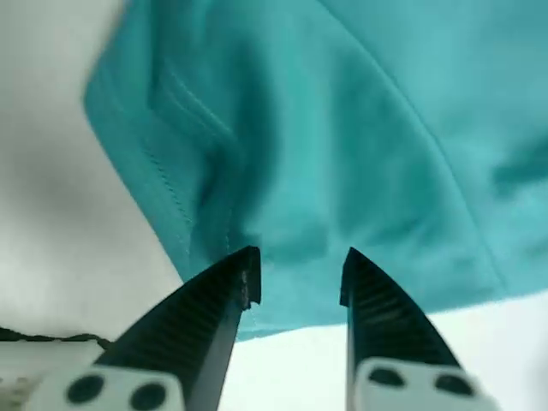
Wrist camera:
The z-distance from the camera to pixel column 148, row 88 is 114 mm.
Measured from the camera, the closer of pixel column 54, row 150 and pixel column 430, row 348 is pixel column 430, row 348.
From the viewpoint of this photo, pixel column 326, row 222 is 130 mm away.
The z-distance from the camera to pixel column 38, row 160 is 126 mm.
